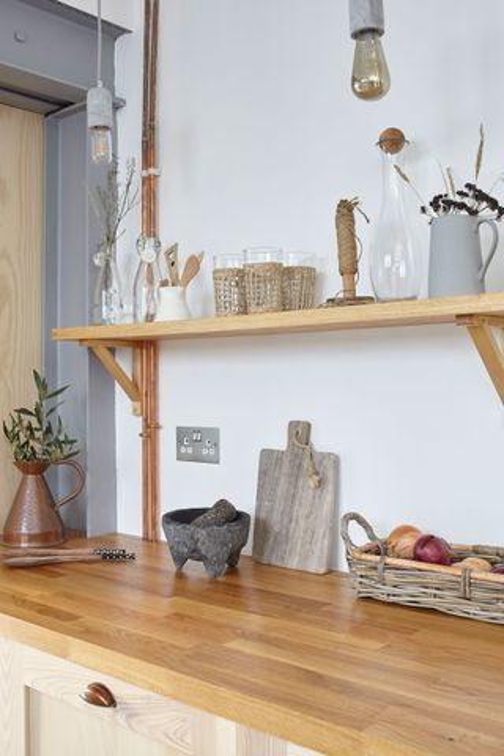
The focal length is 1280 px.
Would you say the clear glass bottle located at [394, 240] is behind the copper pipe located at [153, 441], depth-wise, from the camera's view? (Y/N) N
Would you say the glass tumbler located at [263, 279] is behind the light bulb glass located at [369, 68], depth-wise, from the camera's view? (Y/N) Y
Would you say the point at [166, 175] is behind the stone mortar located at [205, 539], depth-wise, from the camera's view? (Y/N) Y
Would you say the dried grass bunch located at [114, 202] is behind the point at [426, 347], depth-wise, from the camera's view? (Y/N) Y
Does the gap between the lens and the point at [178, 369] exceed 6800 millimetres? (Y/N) N
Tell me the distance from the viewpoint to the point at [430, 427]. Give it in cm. 260.4 centimetres
